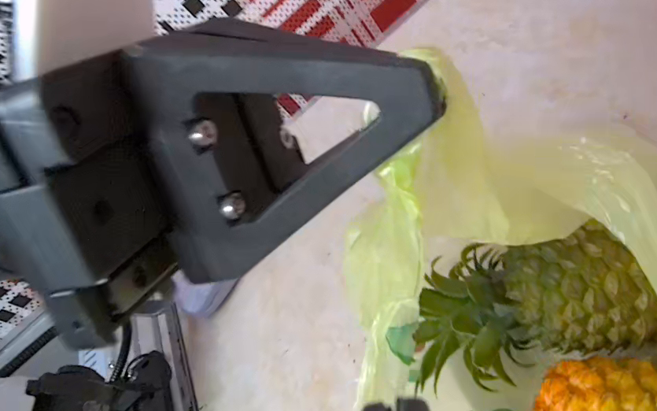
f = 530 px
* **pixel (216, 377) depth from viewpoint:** 22.8 inches
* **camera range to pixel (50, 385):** 19.0 inches
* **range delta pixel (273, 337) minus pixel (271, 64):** 16.7 inches
